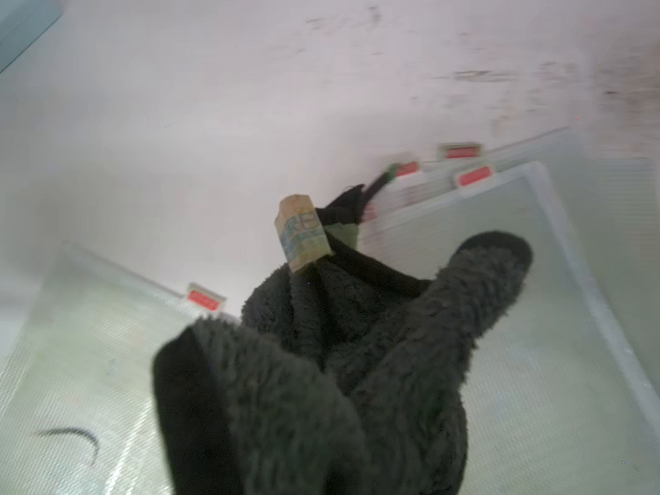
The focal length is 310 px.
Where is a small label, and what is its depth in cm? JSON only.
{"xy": [198, 295], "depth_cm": 23.3}
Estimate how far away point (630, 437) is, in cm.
20.1
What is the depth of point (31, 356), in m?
0.23
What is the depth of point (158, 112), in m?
0.26
